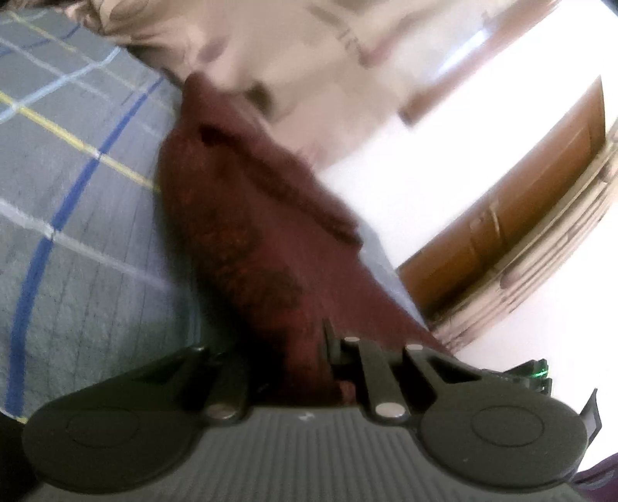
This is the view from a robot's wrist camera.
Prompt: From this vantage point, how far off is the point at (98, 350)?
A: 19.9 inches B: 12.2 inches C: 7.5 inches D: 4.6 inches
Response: D

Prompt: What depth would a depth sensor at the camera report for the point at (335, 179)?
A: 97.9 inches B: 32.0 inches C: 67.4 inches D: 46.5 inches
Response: B

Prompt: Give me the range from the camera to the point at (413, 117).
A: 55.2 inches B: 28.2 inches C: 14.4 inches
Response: B

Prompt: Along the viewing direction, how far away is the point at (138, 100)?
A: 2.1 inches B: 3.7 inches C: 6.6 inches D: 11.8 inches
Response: D

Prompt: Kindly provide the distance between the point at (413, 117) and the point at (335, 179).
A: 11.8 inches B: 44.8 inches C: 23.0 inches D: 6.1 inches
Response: A

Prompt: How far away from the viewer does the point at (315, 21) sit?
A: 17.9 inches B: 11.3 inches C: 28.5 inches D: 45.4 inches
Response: A

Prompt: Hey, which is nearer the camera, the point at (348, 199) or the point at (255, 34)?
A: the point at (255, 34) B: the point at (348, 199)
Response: A

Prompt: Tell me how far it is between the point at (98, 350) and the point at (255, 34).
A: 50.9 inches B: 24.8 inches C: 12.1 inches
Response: B

